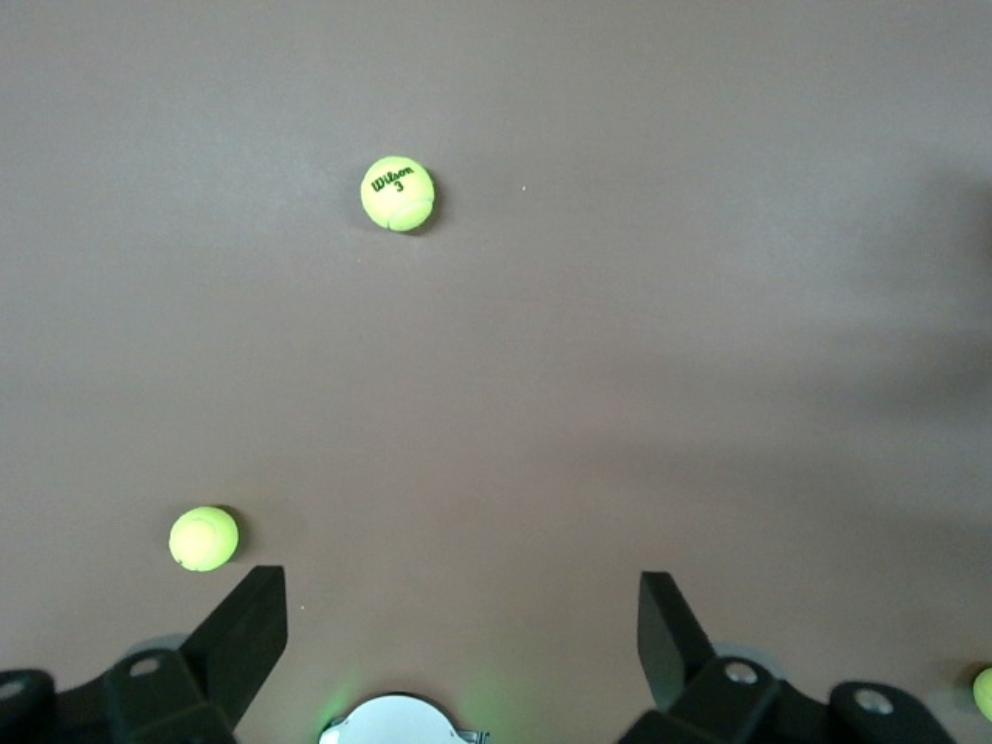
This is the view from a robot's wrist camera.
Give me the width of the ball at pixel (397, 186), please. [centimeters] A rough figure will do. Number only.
7
